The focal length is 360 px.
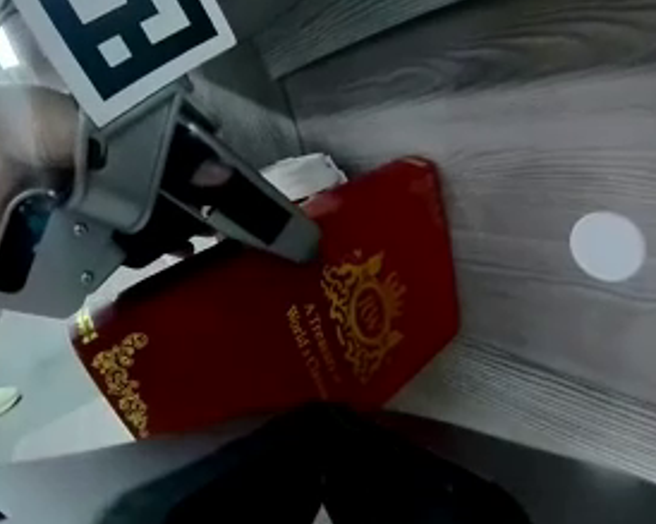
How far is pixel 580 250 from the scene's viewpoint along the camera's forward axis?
213mm

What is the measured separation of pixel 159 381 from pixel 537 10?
0.285m

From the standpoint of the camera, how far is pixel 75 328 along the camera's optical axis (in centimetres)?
15.5

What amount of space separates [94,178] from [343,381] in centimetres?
19.9

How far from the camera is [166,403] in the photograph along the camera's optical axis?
0.175 meters

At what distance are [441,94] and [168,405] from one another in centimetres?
26.2

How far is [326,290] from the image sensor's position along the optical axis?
0.226 meters

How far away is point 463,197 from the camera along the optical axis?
269mm

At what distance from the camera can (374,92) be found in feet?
0.919

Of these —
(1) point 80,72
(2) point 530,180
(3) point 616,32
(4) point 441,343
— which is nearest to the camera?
(1) point 80,72

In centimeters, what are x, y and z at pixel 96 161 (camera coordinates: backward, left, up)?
(-10.9, 8.0, 3.3)

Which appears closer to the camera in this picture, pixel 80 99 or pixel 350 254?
pixel 80 99

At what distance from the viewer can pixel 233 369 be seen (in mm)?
196

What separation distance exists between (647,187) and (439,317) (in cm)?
18.8

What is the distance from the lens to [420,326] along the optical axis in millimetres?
290

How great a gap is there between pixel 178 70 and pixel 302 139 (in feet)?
0.947

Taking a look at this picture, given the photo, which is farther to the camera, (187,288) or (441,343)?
(441,343)

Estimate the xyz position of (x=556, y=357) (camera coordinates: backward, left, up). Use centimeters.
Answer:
(-26.8, -18.8, -8.3)

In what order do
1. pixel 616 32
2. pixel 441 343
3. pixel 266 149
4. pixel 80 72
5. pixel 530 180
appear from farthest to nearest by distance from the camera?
pixel 266 149, pixel 441 343, pixel 530 180, pixel 616 32, pixel 80 72

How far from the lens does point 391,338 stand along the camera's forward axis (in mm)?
271

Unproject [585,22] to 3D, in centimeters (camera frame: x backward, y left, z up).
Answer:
(-14.0, -13.6, 12.2)

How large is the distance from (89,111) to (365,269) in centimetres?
18.5

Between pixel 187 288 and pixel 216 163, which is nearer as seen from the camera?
pixel 216 163
